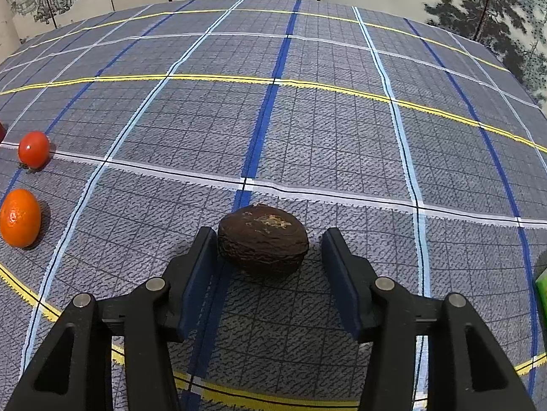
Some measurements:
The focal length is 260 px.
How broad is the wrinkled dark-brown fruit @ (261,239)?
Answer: approx. 3.9 centimetres
